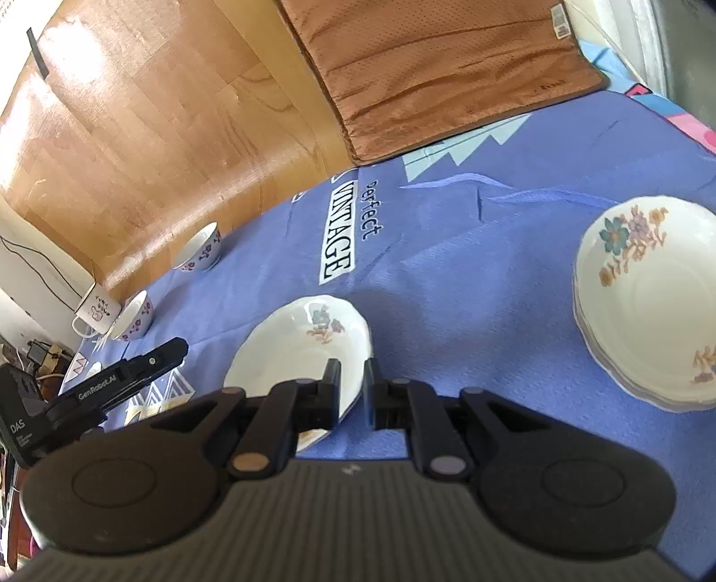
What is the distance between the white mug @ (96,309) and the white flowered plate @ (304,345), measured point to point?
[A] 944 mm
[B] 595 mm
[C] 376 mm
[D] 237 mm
B
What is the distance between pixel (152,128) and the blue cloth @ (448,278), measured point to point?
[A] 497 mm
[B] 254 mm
A
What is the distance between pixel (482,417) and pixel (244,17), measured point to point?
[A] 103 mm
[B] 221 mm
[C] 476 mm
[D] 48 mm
C
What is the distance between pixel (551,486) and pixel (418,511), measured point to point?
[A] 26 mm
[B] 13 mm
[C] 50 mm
A
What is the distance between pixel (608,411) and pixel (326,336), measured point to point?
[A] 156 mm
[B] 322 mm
A
